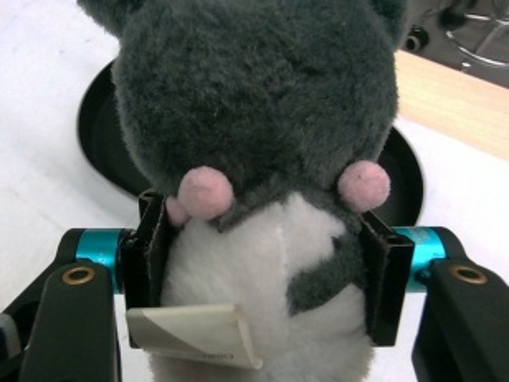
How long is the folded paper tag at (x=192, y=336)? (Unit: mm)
25mm.
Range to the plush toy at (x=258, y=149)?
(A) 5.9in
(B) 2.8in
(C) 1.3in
B
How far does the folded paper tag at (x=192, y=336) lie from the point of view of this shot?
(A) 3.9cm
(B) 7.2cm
B
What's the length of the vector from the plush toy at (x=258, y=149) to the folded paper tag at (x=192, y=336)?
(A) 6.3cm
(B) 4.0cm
B
